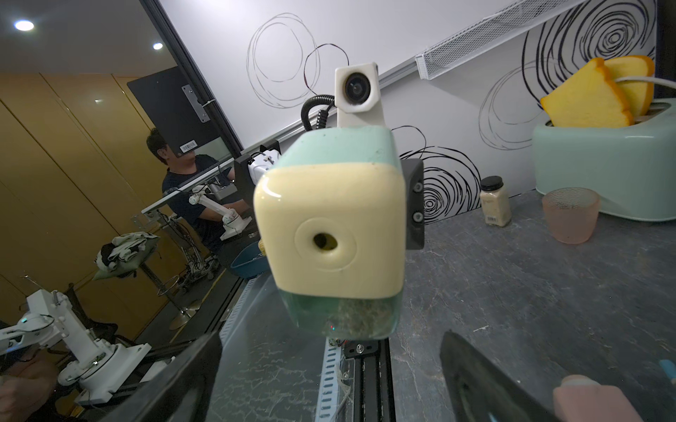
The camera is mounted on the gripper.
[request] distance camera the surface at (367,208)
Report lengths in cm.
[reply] ~7.0 cm.
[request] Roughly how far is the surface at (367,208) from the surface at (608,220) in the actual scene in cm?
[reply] ~63.6 cm.
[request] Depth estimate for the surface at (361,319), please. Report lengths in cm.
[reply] ~9.3 cm.
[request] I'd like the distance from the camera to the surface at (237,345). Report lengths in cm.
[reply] ~62.7 cm.
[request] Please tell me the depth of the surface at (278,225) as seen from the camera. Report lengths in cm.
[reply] ~8.1 cm.
